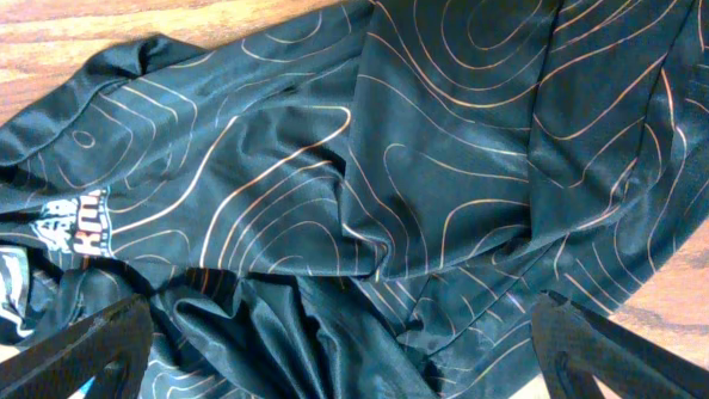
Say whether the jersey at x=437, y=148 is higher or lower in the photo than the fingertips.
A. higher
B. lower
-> A
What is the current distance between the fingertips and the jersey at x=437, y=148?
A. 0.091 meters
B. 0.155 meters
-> B
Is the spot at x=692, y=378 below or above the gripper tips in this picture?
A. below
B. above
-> A
